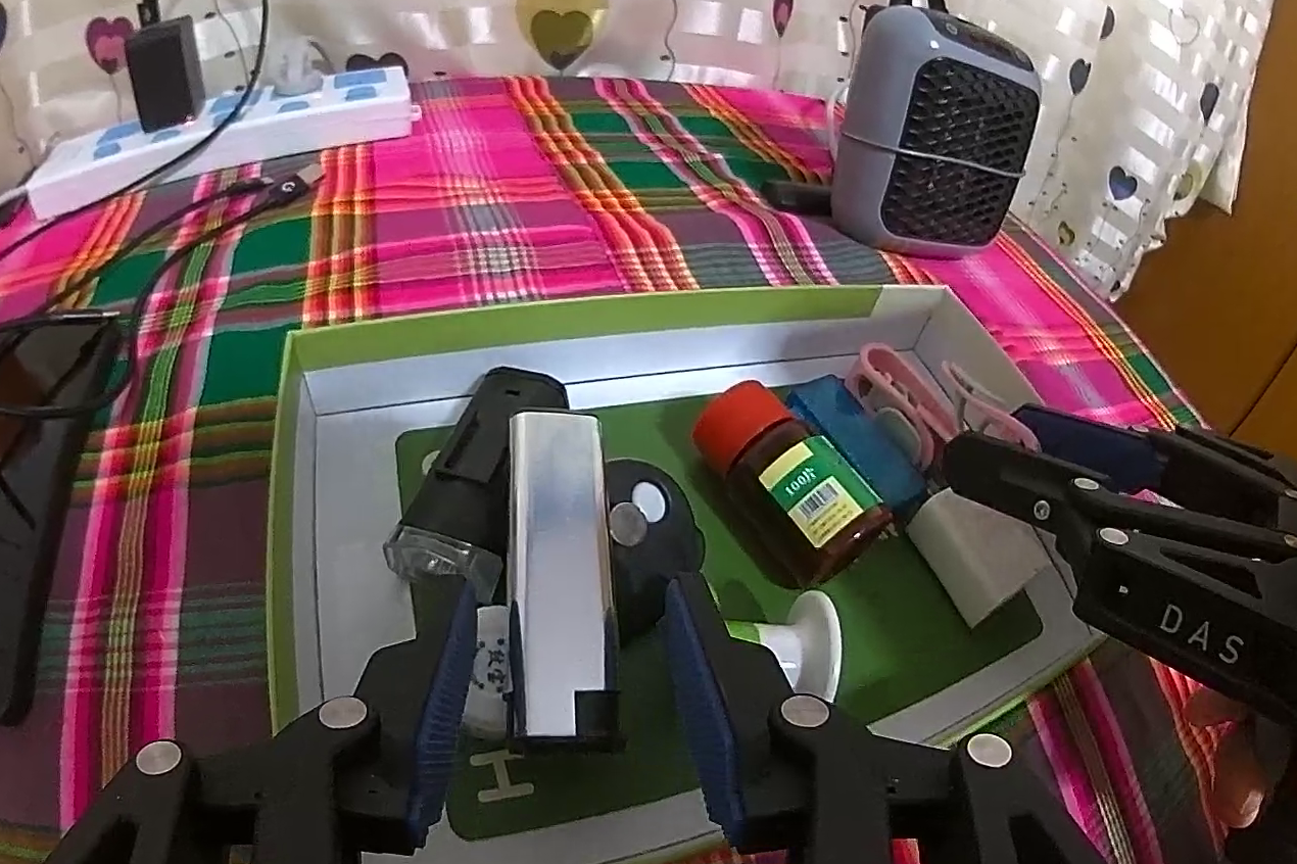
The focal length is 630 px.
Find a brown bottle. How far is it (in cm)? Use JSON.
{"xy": [813, 512], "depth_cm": 14.5}
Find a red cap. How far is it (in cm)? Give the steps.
Pixel: (746, 411)
Opposite edges: (700, 452), (772, 393)
Size in pixels = √((772 − 700)² + (452 − 393)²) = 93 px
True size ≈ 2.6 cm
Depth = focal length × true size ÷ size in pixels = 630 × 2.6 ÷ 93 = 17.6 cm
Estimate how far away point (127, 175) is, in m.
0.281
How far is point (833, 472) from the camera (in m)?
0.149
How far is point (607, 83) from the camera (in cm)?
42.5
